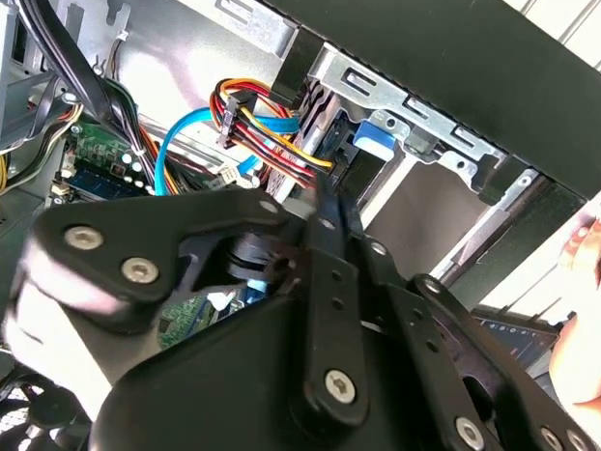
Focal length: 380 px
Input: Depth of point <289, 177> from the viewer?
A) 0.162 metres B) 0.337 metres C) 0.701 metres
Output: A
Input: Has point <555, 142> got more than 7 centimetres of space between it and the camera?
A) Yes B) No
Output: A
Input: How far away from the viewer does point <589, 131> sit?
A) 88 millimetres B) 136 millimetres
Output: B
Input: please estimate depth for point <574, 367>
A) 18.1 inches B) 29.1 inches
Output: A
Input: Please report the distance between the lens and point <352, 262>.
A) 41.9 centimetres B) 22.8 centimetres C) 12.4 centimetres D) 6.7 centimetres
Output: C
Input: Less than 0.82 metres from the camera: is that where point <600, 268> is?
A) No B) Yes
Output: B
